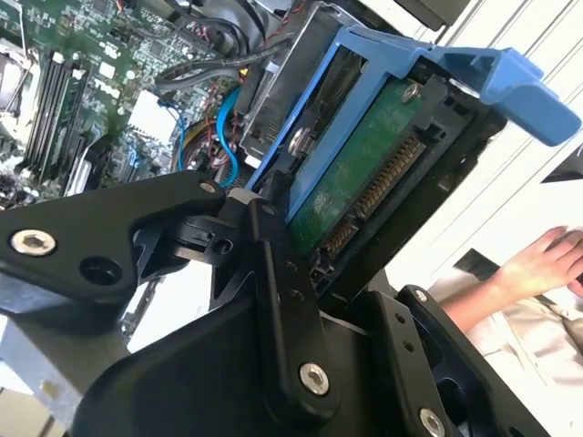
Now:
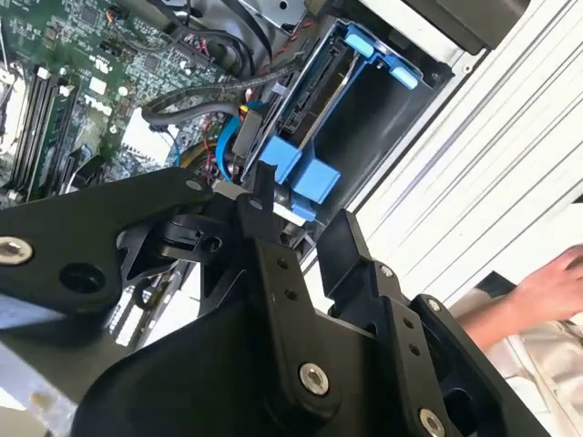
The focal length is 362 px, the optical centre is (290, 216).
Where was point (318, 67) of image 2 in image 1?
[306, 46]
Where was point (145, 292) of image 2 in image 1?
hidden
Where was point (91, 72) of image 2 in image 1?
[101, 57]
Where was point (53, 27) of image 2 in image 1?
[67, 16]
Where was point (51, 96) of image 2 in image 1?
[64, 80]
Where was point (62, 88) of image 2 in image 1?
[75, 72]
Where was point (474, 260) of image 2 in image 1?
[455, 236]
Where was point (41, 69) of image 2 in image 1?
[56, 54]
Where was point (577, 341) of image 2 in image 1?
[559, 321]
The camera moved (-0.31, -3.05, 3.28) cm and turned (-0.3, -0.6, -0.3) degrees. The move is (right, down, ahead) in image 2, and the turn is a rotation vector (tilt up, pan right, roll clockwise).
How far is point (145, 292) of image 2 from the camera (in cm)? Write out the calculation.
Match in image 1: hidden, so can't triangulate
Depth by eye ≈ 43.1 cm
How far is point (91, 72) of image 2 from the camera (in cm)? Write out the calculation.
Match in image 1: (101, 57)
Lens distortion: small
With the camera's turn undone = (101, 57) rotated by (0.3, 0.6, 0.3) degrees = (106, 55)
Parallax in y = 55 − 72 = -17 px
Pixels from centre = 55 − 216 = -161 px
Depth = (focal length × move down − pixels from centre × move ahead) / parallax = (362 × (-3.05) − (-161) × 3.28) / (-17) = (-1104.1 − (-528.08)) / (-17) = -576.02 / (-17) = 33.9 cm
